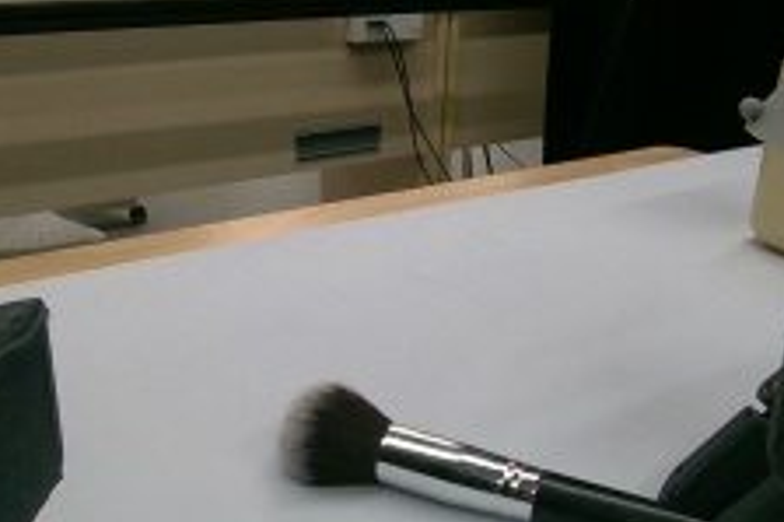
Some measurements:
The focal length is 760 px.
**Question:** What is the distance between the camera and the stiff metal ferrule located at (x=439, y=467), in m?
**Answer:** I'd say 0.244 meters.

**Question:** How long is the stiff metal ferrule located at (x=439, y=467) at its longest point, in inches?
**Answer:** Roughly 2.0 inches at its longest.

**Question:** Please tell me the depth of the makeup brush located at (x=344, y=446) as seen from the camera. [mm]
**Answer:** Looks like 251 millimeters.

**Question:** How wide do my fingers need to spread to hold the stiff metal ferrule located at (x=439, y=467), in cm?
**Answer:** My estimate is 1.9 centimeters.

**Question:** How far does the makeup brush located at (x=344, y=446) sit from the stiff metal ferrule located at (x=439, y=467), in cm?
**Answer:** That's roughly 3.1 centimeters.

